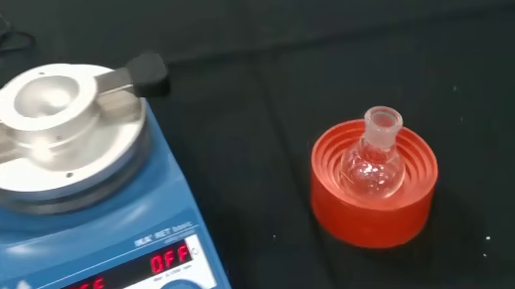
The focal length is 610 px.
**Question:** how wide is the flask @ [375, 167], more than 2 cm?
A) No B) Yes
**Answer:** B)

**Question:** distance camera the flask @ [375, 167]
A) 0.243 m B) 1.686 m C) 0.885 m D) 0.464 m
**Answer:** D)

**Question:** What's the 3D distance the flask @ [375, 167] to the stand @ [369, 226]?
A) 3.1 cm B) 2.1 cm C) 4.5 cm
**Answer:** C)

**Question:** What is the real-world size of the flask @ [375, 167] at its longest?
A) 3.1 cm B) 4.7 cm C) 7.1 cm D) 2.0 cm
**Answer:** C)

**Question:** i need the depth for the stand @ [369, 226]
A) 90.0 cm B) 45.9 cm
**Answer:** B)

